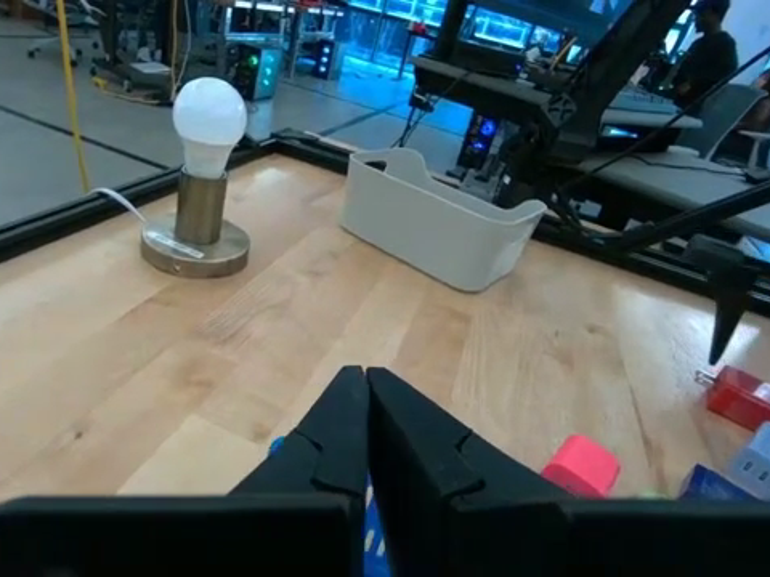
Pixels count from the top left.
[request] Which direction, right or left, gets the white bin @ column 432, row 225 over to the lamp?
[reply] Left.
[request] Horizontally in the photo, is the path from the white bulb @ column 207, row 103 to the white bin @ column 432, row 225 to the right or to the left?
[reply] Right.
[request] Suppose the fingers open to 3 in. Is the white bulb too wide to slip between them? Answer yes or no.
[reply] No.
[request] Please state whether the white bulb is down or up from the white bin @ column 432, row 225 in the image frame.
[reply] Up.
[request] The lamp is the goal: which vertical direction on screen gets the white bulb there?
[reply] Down.
